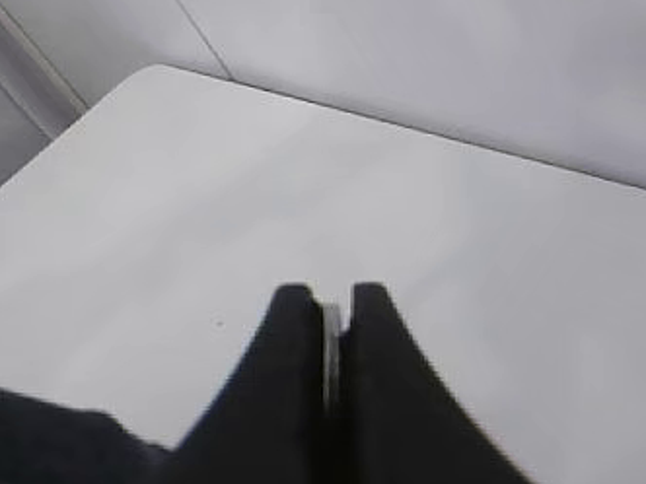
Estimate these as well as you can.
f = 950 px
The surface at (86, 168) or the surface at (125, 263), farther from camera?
the surface at (86, 168)
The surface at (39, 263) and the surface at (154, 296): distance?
about 0.129 metres
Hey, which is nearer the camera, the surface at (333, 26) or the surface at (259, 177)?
the surface at (333, 26)
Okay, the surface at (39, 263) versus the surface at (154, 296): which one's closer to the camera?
the surface at (154, 296)
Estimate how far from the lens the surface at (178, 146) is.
about 0.634 metres
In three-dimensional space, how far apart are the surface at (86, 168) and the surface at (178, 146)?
about 0.087 metres
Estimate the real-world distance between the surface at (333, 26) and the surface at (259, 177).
about 0.112 metres
